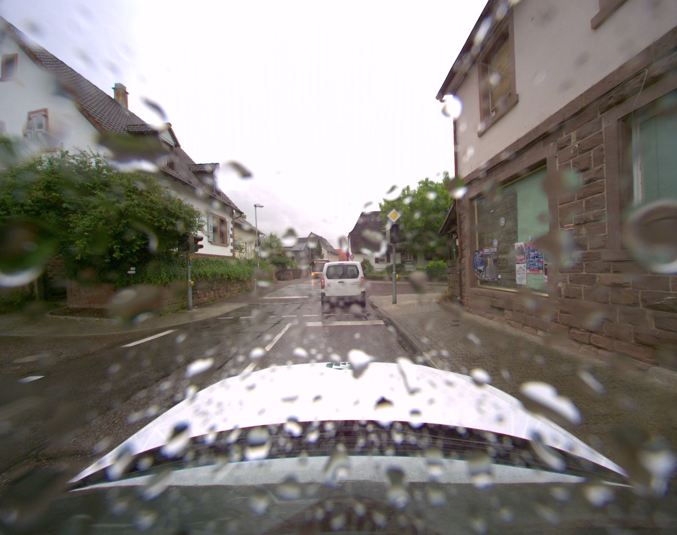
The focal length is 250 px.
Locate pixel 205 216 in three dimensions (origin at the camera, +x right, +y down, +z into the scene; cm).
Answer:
(-539, -193, 993)

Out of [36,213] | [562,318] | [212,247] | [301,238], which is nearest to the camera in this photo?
[562,318]

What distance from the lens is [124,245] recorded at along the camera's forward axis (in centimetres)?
776

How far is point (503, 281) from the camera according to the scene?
602 cm

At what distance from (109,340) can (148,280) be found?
2447 millimetres

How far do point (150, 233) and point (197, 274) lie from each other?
10.6ft

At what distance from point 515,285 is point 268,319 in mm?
6586

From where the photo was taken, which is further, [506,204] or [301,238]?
[301,238]

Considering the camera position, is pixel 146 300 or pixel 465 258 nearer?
pixel 465 258

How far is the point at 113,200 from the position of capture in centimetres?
771

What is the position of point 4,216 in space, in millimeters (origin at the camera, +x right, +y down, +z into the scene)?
(-8984, -1291, 6715)

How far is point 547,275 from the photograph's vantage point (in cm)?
435

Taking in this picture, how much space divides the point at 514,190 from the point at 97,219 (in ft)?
34.6

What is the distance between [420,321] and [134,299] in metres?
9.72

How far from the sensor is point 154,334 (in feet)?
29.2

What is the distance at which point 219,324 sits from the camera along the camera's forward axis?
43.4 feet

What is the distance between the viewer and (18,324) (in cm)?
720

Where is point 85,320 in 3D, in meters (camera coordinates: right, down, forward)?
(-8.06, 1.67, 7.91)

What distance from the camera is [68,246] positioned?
23.6ft

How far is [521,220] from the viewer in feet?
17.3

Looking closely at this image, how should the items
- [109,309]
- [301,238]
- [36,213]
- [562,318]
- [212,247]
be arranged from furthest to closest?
[301,238] → [212,247] → [109,309] → [36,213] → [562,318]

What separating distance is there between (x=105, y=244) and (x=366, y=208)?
853 centimetres

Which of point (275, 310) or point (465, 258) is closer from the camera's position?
point (465, 258)
